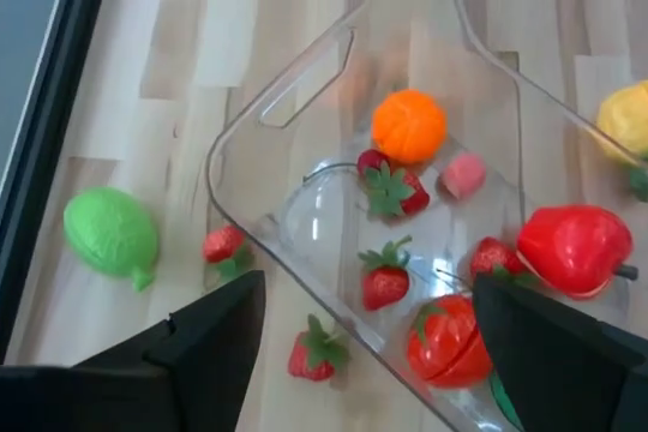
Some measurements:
<question>After a horizontal mirror of the image, is the yellow fruit located at 640,118 found to the right or left of the tupperware?</question>
<answer>Left</answer>
<question>If the red strawberry located at 321,354 and the yellow fruit located at 640,118 swapped places, on which side of the red strawberry located at 321,354 would the yellow fruit located at 640,118 then be in the image, right or left?</question>
<answer>Left</answer>
<question>Discarding the one that sits higher in the picture, which of the tupperware or the yellow fruit located at 640,118 is kept?</question>
<answer>The yellow fruit</answer>
<question>If the photo were flipped upside down, which of the red strawberry located at 321,354 or the tupperware would end up nearer the bottom edge?</question>
<answer>The tupperware</answer>
